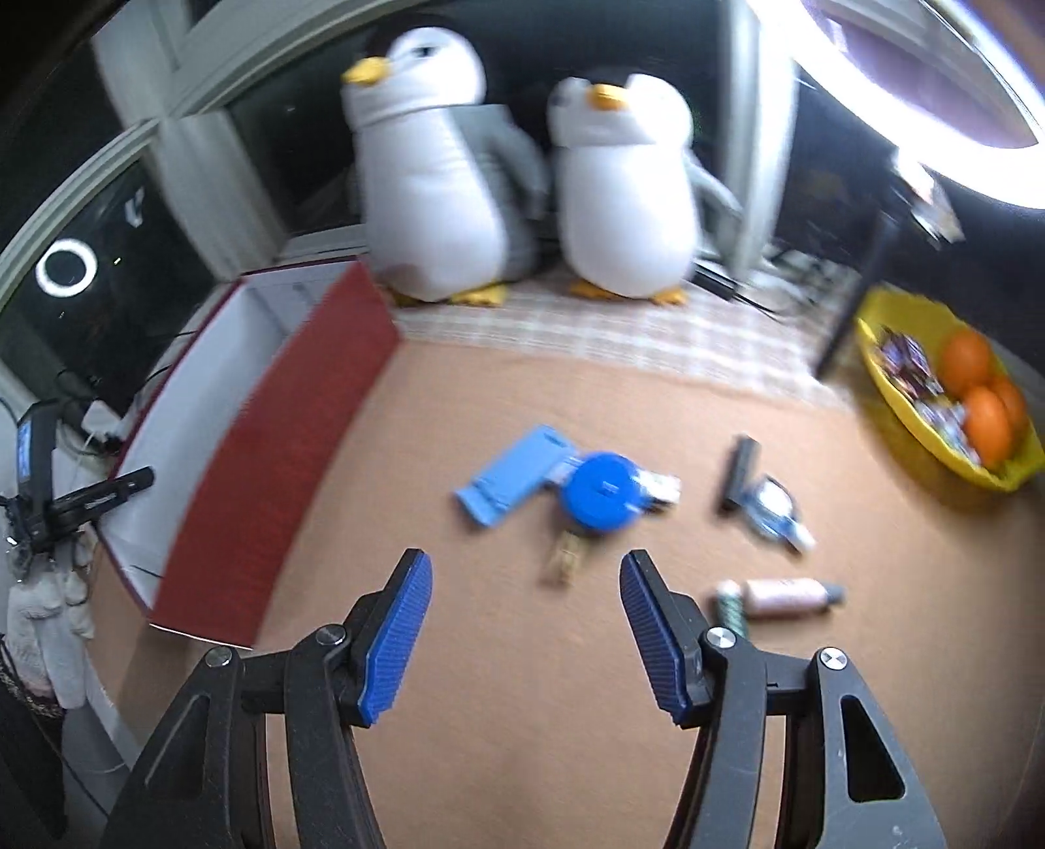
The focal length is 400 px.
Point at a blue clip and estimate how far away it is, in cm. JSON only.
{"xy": [520, 469], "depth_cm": 26.6}
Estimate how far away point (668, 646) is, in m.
0.07
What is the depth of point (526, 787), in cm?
17.5
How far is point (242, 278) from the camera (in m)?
0.33
